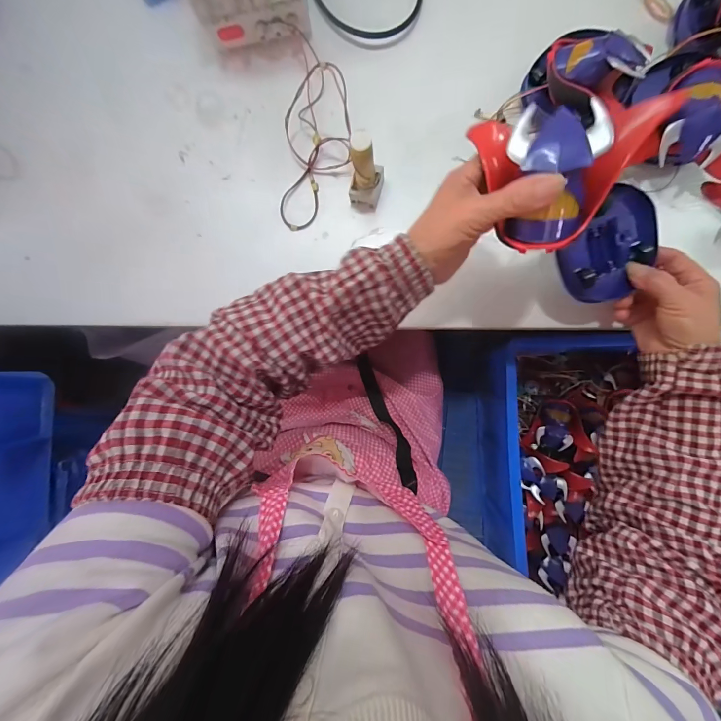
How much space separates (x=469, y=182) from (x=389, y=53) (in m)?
0.29

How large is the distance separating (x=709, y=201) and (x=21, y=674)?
0.66 metres

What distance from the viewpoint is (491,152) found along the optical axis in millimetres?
250

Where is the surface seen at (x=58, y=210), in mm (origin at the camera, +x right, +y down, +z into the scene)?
(-562, -280, 611)

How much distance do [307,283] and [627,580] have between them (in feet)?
1.21

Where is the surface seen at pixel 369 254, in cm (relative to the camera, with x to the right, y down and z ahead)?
(0.7, -8.4, 26.1)

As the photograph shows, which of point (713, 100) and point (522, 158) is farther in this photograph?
point (713, 100)

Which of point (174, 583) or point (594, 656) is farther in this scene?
point (594, 656)

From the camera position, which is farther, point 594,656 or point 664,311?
point 664,311

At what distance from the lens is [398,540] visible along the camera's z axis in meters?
0.26

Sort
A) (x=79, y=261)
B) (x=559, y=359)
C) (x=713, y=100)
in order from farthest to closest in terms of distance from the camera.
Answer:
1. (x=79, y=261)
2. (x=559, y=359)
3. (x=713, y=100)

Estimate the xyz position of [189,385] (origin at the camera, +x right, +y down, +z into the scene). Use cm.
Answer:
(-13.3, 2.0, 25.6)

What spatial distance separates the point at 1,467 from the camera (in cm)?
38.5

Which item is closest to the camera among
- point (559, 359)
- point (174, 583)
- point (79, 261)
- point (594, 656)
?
point (174, 583)

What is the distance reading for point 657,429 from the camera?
0.33 metres

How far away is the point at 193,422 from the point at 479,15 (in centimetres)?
57.0

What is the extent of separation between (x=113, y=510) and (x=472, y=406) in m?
0.67

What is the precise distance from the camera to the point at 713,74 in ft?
1.06

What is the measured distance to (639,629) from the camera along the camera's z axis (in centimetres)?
24.7

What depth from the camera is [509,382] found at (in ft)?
1.75

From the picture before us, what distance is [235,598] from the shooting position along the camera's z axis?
0.562 feet

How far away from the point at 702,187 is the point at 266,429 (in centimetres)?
54.8

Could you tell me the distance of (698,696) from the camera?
8.52 inches
